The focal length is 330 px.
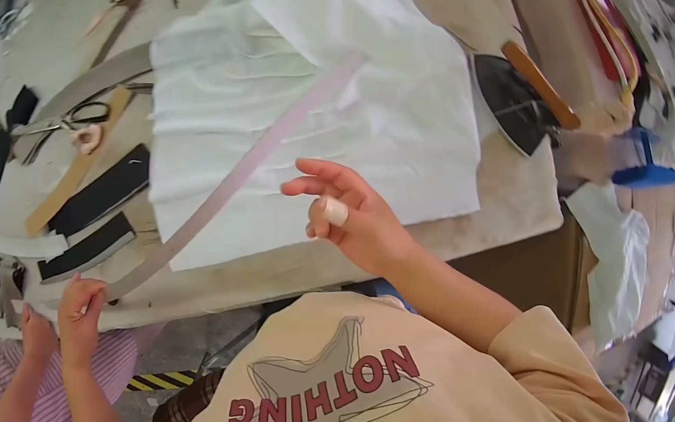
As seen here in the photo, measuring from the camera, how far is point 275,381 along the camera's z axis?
0.831 ft

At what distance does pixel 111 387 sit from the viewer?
0.650m

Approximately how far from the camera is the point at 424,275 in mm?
305

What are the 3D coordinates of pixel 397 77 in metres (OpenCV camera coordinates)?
(0.093, -0.207, 0.468)

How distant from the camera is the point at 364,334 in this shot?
0.849ft

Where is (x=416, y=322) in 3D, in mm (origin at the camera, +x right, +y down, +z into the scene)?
(73, 101, 280)

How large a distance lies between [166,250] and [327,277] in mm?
264

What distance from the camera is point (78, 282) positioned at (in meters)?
0.322

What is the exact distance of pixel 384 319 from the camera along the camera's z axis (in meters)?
0.283

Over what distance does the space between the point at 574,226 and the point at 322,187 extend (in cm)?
69.1

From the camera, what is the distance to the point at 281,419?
0.209 metres

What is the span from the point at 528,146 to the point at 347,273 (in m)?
0.407

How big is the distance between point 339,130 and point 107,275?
47.0 cm

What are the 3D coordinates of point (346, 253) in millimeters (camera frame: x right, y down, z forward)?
(10, 46, 355)

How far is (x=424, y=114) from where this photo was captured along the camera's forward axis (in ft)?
1.600

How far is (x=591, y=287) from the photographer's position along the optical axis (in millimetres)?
669

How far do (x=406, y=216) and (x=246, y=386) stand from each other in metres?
0.356
